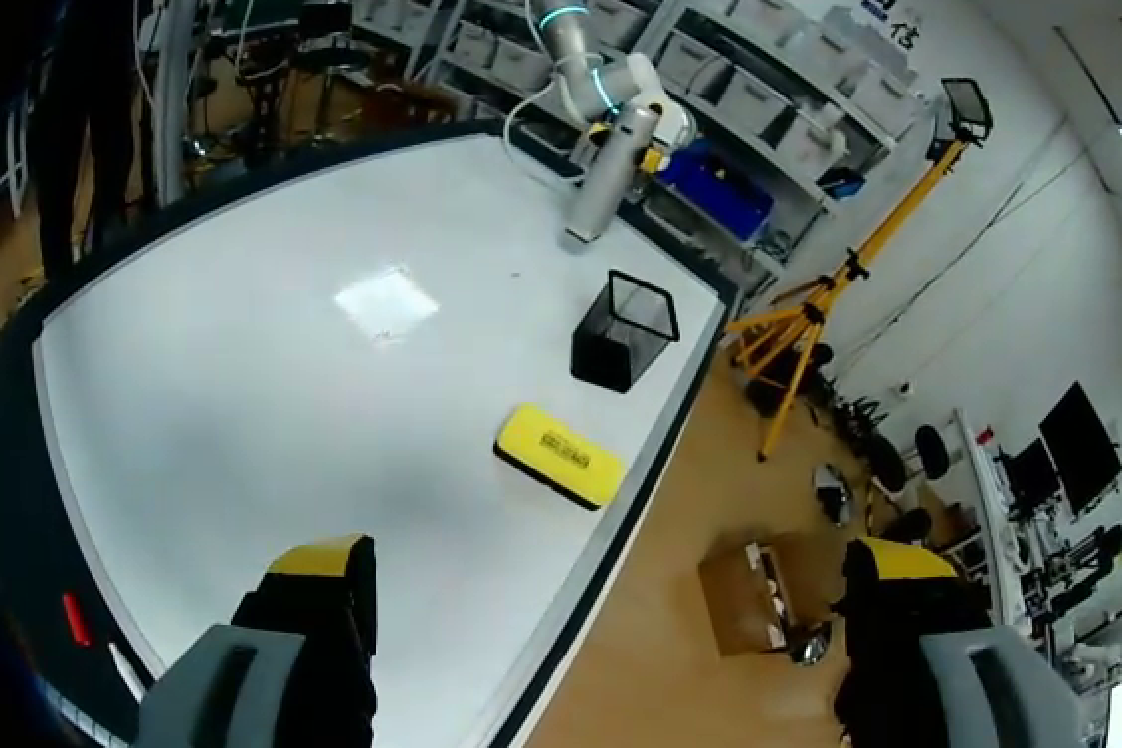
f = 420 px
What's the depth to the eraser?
34.9 centimeters
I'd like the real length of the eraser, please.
11.5 centimeters
